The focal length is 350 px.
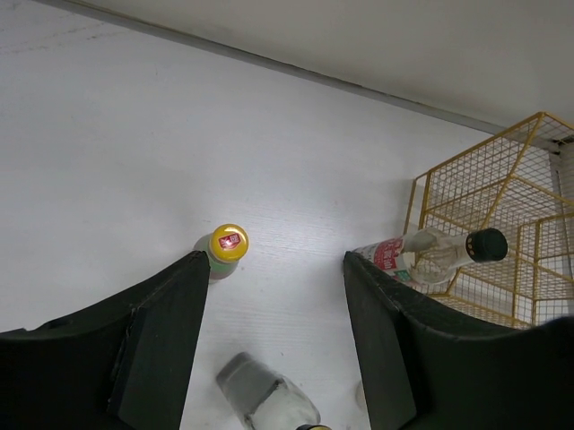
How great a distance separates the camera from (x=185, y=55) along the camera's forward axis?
1.753ft

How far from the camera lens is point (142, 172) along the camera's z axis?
1.553 ft

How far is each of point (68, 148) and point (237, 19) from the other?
11.71 inches

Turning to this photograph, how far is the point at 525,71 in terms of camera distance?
0.582 meters

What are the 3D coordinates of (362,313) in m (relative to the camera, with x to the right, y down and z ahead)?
(0.024, 0.031, 0.116)

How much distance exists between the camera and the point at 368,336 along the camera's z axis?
0.109 m

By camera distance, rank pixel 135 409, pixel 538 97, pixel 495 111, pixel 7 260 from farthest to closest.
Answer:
pixel 495 111, pixel 538 97, pixel 7 260, pixel 135 409

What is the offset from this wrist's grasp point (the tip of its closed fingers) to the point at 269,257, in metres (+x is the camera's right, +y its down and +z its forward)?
(-0.023, 0.038, 0.354)

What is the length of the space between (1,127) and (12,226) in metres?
0.127

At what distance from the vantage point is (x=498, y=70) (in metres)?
0.582

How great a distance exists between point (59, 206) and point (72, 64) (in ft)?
0.666

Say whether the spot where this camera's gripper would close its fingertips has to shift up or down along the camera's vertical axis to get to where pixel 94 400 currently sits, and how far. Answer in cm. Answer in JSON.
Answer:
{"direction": "down", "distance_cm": 1.9}

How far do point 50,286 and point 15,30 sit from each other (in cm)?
34.6

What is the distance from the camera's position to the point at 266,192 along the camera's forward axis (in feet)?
1.723

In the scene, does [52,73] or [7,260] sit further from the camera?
[52,73]

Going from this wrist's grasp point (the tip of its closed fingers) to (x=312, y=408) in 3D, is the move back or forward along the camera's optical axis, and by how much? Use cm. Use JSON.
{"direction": "forward", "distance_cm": 14.7}

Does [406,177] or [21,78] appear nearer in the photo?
[21,78]

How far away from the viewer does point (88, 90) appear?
0.476 metres

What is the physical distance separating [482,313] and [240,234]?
1.637ft

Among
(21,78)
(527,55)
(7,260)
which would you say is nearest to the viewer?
(7,260)

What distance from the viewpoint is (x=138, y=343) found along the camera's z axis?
8.3 centimetres

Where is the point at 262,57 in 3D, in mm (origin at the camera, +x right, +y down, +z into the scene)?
(-45, -269, 578)

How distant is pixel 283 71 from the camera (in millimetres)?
586

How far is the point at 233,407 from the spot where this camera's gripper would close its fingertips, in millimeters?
264

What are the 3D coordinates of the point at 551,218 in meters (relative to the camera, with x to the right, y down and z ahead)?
(0.512, -0.004, 0.678)

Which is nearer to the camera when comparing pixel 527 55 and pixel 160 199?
pixel 160 199

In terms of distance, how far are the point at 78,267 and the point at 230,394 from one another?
0.782 feet
